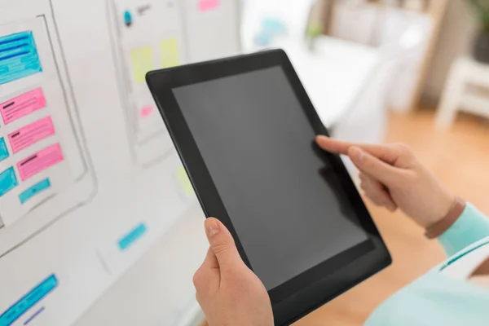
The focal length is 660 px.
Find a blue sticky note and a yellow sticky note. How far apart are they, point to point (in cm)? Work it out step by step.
Blue sticky note: pixel (34, 190), depth ≈ 95.5 cm
Yellow sticky note: pixel (142, 63), depth ≈ 113.1 cm
Offset across the image ≈ 24.8 cm
Depth offset = 113.1 - 95.5 = 17.6 cm
Straight-line distance = √(offset across the image² + depth offset²) = √(24.8² + 17.6²) = 30.4 cm
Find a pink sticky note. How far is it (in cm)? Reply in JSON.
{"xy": [31, 134], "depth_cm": 93.9}
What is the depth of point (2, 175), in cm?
91.0
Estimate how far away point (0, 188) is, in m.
0.910
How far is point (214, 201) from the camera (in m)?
0.954
